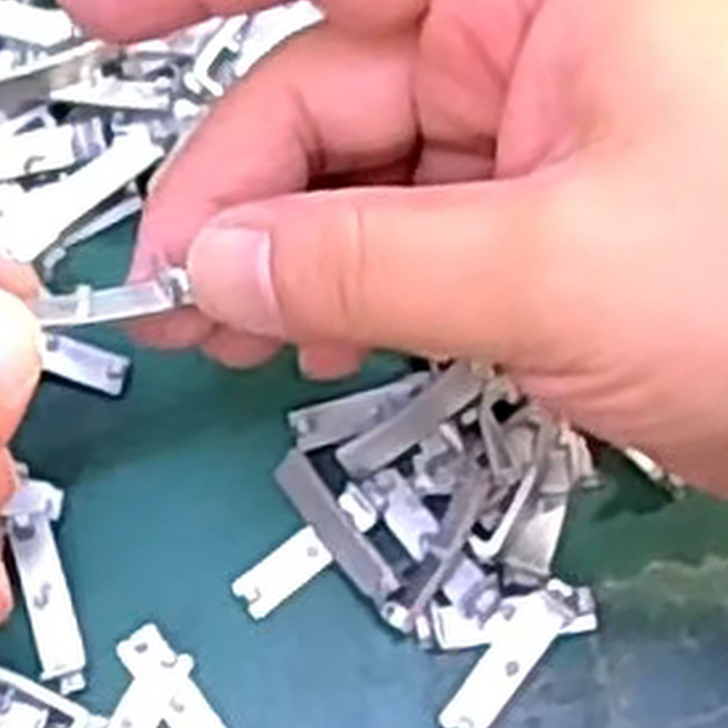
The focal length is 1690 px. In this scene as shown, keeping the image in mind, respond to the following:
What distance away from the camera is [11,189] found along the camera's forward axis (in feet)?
0.947

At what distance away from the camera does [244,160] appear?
0.795 ft

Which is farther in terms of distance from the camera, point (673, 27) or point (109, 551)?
point (109, 551)

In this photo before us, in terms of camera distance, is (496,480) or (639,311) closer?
(639,311)

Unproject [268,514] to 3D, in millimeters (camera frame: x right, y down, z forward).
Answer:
(-16, 25, 281)

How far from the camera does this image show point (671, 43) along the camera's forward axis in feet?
0.685

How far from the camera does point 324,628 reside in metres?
0.276

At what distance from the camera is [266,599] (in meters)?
0.275

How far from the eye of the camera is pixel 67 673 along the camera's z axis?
0.267 meters

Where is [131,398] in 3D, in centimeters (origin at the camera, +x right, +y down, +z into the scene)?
(-4.0, 0.6, 28.7)

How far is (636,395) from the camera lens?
21.0cm

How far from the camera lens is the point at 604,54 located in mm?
212

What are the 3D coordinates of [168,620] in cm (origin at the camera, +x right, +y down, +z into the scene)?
(-3.2, 4.2, 27.3)

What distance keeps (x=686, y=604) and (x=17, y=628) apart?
4.28 inches

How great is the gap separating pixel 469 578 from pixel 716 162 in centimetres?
9.6

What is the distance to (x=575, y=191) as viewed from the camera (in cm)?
20.8

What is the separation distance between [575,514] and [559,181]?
3.50 inches

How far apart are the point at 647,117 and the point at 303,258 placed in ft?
0.157
